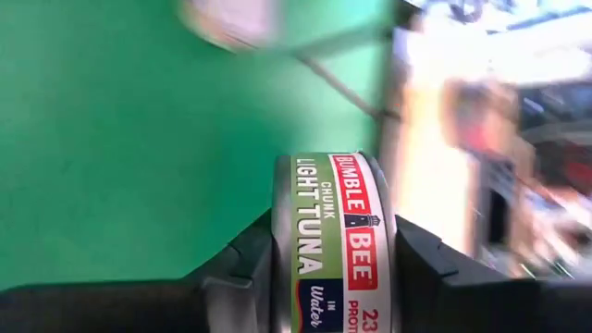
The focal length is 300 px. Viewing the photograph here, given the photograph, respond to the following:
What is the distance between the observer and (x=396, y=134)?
0.52 meters

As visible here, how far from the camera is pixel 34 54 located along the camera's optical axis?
0.604 feet

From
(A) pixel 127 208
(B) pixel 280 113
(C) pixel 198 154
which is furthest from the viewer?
(B) pixel 280 113

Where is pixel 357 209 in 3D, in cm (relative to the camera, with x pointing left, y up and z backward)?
(-1.5, -1.2, -8.3)

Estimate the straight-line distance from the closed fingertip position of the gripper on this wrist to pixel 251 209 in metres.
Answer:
0.23

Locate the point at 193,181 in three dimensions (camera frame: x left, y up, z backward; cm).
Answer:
(9.8, -1.3, -27.0)

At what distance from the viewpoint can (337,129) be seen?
442mm

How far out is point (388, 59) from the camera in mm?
544

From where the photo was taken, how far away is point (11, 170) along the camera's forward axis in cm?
17.8

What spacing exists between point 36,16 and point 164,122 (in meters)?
0.10

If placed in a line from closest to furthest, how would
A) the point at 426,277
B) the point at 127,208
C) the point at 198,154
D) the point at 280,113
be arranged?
the point at 426,277
the point at 127,208
the point at 198,154
the point at 280,113

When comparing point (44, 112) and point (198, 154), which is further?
point (198, 154)

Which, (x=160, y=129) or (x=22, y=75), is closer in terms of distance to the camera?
(x=22, y=75)

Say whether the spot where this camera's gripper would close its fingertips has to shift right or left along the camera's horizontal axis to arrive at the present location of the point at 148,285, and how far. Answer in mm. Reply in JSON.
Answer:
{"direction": "left", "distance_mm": 29}

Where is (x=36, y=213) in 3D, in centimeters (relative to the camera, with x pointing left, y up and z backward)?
(16.8, -2.9, -18.7)

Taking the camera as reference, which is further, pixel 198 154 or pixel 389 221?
pixel 198 154

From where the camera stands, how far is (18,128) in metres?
0.18

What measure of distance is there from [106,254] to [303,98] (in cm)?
26.7

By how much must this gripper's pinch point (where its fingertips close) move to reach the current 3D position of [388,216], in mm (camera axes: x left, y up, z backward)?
(-14, 5, 25)

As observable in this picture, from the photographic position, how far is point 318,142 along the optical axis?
16.15 inches

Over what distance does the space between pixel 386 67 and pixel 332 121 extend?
19.1cm

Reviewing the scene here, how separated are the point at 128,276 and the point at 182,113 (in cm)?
13.8

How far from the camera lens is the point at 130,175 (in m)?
0.23

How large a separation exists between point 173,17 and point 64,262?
20.3cm

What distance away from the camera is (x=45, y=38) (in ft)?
0.62

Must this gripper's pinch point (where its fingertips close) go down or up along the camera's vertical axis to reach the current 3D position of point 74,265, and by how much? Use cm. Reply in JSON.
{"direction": "down", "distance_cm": 4.8}

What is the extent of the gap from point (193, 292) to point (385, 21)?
0.61m
